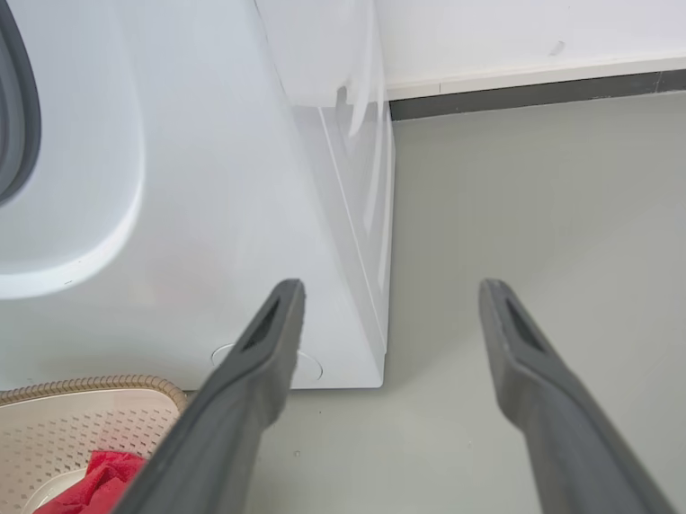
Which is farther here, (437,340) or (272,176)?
(437,340)

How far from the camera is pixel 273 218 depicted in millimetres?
296

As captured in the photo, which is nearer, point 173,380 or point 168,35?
point 168,35

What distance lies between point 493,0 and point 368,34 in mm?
278

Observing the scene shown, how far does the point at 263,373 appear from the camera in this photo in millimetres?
84

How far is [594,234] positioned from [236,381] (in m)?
0.633

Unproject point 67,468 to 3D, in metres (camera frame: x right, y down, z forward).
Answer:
(-0.311, 0.239, 0.515)

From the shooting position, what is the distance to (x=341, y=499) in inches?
17.55

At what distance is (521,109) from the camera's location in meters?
0.820

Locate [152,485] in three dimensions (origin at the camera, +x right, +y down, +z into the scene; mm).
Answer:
(-27, 32, 64)

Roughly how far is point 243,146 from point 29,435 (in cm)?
42.1

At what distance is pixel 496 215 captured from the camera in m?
0.658

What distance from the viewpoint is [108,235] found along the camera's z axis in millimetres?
349

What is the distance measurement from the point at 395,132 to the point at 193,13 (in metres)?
0.688

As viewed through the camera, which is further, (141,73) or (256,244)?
(256,244)

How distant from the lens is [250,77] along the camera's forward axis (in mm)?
223

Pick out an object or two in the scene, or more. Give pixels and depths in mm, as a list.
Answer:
- dark skirting [575,84]: 775 mm
- washing machine [198,174]: 274 mm

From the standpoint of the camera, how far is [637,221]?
0.587 meters
